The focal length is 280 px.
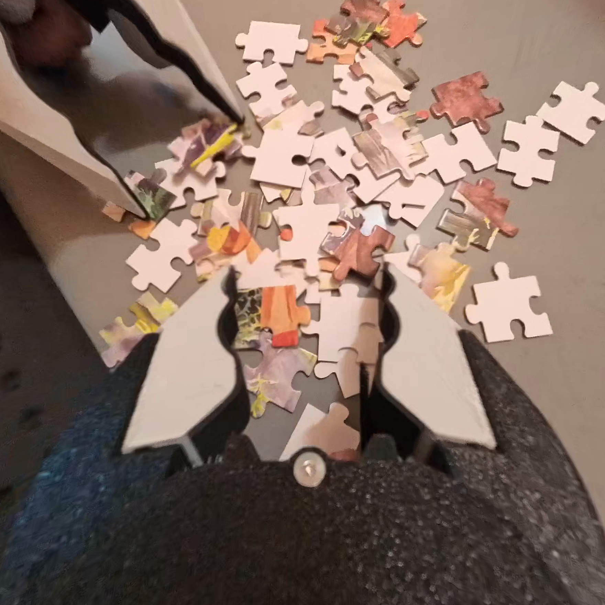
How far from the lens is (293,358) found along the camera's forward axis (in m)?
0.15

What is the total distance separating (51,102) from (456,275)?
276 mm

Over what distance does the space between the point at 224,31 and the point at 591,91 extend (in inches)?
9.44

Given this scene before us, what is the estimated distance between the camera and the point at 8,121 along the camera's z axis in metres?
0.12

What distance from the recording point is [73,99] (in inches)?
7.19

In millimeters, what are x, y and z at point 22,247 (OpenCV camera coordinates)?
(-156, -31, 161)

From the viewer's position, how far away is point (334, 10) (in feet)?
0.60

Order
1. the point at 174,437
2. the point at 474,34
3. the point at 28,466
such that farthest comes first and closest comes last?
1. the point at 474,34
2. the point at 28,466
3. the point at 174,437

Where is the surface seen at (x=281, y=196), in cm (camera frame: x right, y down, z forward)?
(-1.2, -6.3, 16.2)

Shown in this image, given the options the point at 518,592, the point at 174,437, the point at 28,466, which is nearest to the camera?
the point at 518,592

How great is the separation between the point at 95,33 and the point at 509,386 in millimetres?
310

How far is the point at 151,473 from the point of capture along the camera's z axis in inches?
2.24

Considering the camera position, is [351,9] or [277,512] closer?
[277,512]

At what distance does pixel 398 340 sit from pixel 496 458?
36mm

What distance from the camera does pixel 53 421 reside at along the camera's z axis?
132 millimetres

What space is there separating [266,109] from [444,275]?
5.86 inches

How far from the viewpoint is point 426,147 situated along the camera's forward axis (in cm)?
16.0

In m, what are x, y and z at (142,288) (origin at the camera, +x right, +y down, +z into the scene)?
(-0.089, -0.008, 0.159)

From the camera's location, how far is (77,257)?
16.4 cm

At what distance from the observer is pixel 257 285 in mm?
155

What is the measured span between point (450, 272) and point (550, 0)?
208 millimetres

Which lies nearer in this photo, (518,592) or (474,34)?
(518,592)

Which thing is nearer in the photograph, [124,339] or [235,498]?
[235,498]
